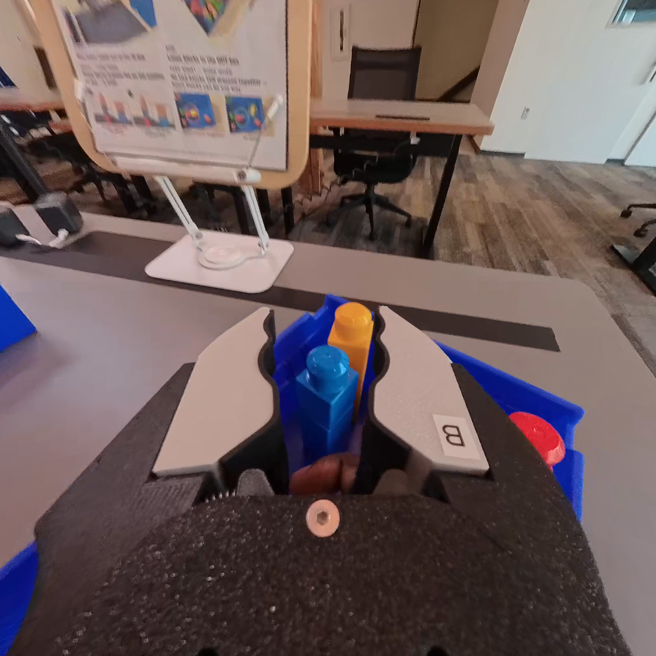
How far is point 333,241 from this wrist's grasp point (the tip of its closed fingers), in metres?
1.959

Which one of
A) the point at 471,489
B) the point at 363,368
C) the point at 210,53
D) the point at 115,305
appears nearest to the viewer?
the point at 471,489

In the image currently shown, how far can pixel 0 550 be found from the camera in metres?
0.208

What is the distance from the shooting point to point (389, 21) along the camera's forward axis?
479.9 centimetres

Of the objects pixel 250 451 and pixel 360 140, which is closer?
pixel 250 451

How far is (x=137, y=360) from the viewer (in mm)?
338

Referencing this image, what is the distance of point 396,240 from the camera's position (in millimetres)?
2033

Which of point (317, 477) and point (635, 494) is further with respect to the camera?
point (635, 494)

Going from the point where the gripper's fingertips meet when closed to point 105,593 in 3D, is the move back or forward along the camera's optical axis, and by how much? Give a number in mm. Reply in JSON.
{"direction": "back", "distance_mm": 103}

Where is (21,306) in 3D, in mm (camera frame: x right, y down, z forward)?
(-451, -32, 405)

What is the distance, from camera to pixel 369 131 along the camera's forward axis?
1519mm

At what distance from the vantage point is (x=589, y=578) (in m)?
0.047

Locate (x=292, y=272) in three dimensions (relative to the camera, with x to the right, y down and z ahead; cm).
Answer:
(-6.2, -9.6, 47.8)

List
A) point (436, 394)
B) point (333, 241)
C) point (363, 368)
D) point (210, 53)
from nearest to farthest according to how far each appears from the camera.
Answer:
point (436, 394) < point (363, 368) < point (210, 53) < point (333, 241)

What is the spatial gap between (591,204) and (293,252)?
3324 millimetres

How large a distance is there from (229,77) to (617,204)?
3.633m

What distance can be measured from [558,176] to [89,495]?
14.367 ft

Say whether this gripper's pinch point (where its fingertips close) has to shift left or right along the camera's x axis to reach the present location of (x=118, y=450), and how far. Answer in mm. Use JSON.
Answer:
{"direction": "left", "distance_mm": 47}

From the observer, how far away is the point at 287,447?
26.0 cm

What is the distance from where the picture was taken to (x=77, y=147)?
181.7cm

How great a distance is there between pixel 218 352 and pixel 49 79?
3687 mm

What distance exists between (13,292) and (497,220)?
276.4cm

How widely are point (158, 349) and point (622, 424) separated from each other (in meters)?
0.530

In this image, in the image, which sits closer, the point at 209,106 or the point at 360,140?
the point at 209,106

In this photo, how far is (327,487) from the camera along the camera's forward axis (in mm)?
175

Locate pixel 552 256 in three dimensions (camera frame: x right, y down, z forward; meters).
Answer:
(1.530, -0.491, 1.877)

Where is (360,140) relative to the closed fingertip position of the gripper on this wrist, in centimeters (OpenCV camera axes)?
(16.8, -95.4, 126.9)
